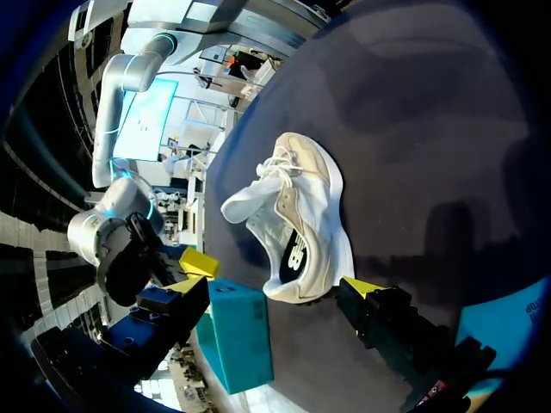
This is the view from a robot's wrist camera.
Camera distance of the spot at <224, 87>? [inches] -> About 97.9 inches.
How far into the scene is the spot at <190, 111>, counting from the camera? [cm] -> About 291.3 centimeters.
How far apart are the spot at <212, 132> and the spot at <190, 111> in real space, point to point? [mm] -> About 755 millimeters.
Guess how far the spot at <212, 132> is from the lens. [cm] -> About 357.3 centimeters.
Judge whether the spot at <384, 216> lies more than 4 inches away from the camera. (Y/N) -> Y.
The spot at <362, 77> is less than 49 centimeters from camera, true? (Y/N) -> Y.
